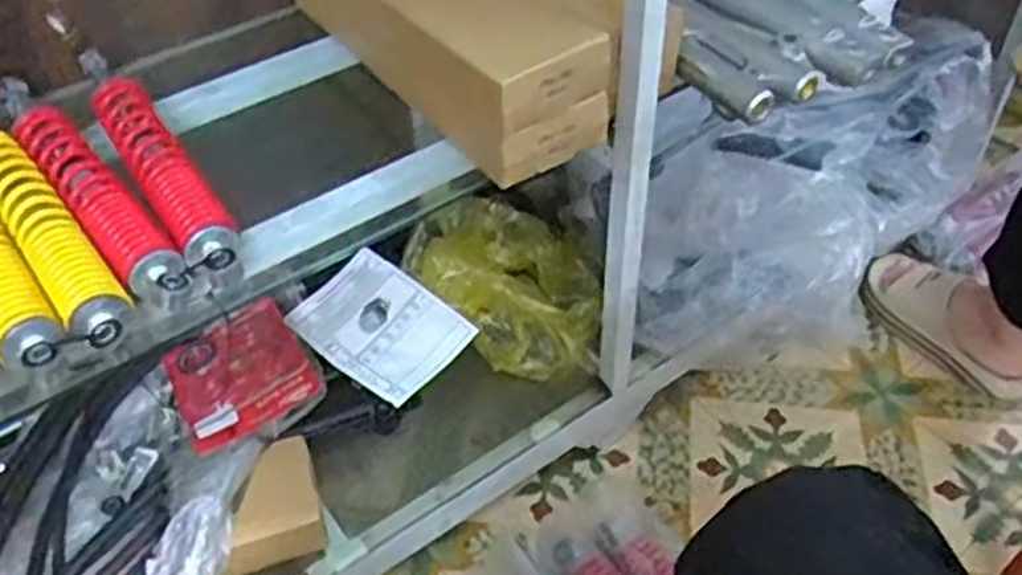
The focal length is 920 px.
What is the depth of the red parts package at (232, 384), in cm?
100.6
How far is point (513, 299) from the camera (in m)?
1.06
